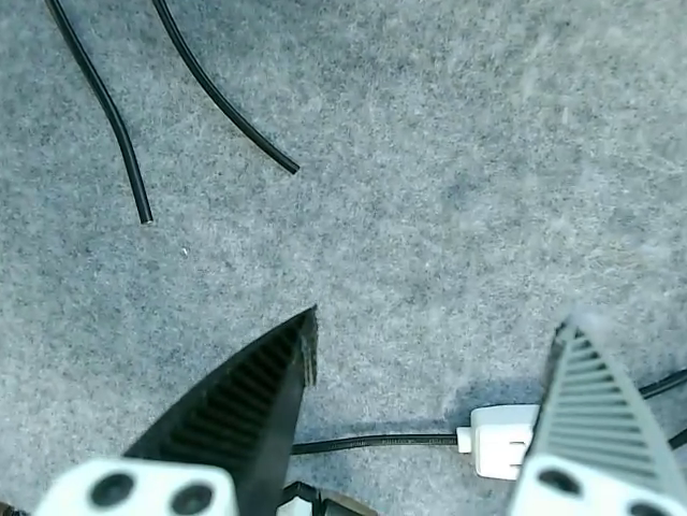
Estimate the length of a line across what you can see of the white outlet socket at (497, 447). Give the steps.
True span ≈ 3.4 cm
Endpoints: (497, 405), (497, 478)
Apparent span = 478 - 405 = 73 px
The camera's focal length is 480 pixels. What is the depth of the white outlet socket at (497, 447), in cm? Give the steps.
Depth = focal length * true span / apparent span = 480 * 3.4 / 73 = 22.4 cm
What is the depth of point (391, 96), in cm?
24.1
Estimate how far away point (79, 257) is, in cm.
29.4
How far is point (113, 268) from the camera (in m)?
0.290
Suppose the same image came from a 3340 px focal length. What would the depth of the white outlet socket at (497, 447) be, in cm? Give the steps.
Depth = focal length * true span / apparent span = 3340 * 3.4 / 73 = 155.6 cm
